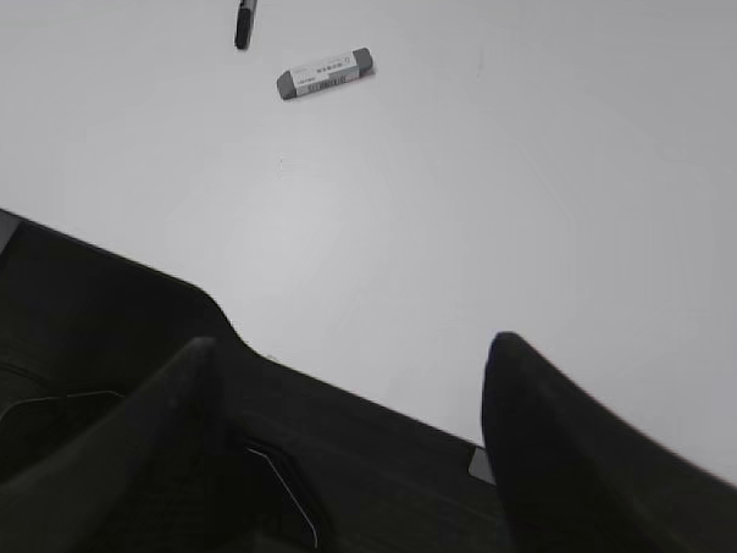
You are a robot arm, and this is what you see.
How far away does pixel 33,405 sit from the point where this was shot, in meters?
0.894 m
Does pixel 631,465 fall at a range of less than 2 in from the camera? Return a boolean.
False
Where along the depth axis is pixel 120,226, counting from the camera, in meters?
0.367 m
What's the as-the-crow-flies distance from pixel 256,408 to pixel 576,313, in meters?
0.801 m
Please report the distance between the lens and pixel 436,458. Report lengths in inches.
40.8 in
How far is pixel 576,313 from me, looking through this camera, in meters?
0.351 m
